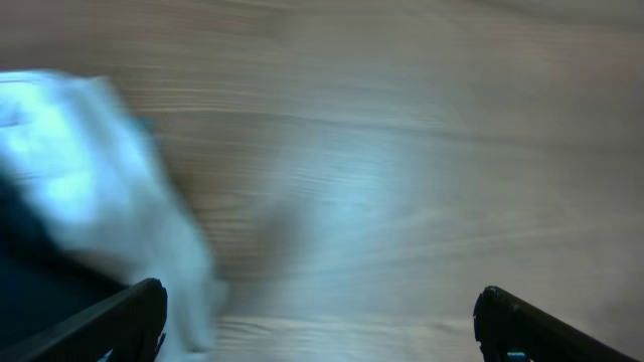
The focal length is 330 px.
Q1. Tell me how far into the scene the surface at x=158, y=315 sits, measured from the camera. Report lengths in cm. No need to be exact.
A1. Roughly 9 centimeters.

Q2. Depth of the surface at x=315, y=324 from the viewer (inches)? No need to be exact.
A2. Roughly 13 inches.

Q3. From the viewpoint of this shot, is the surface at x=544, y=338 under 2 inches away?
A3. No.

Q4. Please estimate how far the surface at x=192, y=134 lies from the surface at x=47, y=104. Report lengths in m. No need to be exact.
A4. Roughly 0.13 meters.

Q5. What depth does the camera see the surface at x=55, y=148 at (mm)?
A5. Roughly 219 millimeters.

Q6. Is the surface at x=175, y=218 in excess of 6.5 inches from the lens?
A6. Yes.

